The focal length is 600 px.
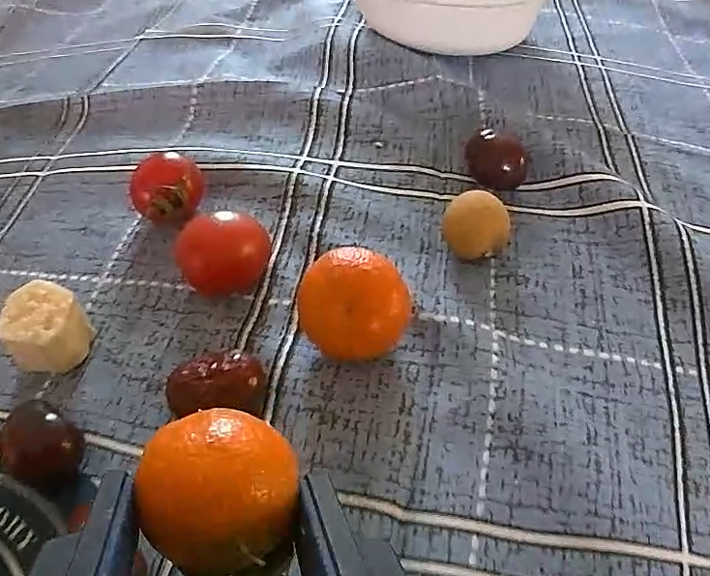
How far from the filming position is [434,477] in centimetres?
17.1

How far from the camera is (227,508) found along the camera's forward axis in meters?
0.100

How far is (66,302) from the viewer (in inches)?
7.47

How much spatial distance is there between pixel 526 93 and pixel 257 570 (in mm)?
286

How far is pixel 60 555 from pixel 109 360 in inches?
5.13

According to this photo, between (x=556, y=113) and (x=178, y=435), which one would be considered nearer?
(x=178, y=435)

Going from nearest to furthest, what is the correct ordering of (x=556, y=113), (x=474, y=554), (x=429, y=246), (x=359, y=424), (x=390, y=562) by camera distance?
(x=390, y=562)
(x=474, y=554)
(x=359, y=424)
(x=429, y=246)
(x=556, y=113)

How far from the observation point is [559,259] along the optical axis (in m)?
0.229

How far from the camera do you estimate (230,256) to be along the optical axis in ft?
0.687

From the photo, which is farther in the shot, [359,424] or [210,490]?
[359,424]

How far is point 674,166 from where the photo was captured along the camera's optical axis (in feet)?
0.885

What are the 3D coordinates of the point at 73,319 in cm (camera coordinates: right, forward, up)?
(-9.7, 19.1, -1.0)

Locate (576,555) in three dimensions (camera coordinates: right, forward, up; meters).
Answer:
(0.068, 0.152, -0.074)

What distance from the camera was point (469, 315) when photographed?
0.208 metres

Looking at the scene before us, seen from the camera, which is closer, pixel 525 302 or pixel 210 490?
pixel 210 490

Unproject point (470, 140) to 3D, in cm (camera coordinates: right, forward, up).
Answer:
(5.3, 25.7, 6.5)

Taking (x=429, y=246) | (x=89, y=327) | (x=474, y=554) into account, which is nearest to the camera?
(x=474, y=554)

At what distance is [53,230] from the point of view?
252 mm

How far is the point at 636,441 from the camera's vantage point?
0.578 feet

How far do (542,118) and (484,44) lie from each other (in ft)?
0.202

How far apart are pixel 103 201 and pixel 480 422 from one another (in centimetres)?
19.7

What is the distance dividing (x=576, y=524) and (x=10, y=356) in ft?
0.663
